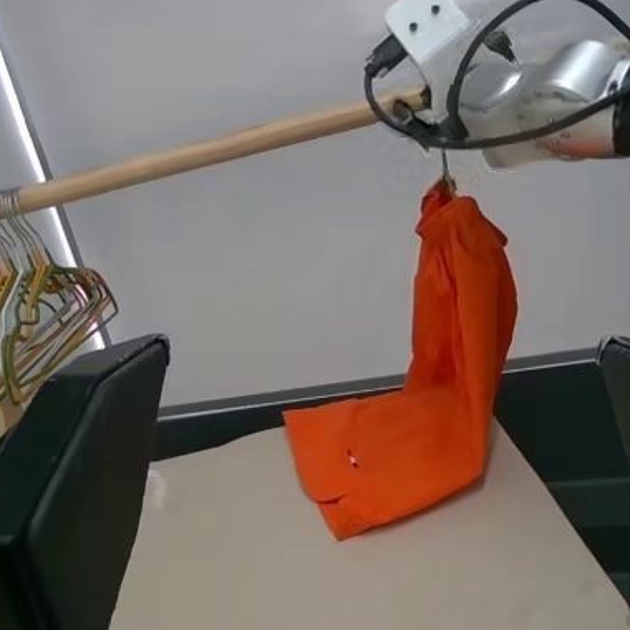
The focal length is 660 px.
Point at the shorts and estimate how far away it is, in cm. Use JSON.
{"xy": [431, 373], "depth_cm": 68.9}
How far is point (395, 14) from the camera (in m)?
0.416
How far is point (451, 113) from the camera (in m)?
0.425
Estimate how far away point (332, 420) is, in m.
0.706
